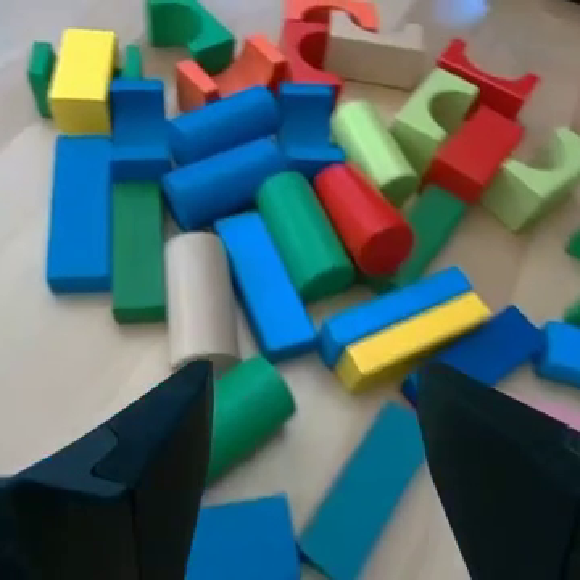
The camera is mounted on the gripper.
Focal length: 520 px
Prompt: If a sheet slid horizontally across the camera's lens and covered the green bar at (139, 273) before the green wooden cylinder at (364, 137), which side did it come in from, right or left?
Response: Left.

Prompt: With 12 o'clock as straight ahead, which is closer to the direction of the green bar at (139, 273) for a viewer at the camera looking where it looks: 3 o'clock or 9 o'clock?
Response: 9 o'clock.

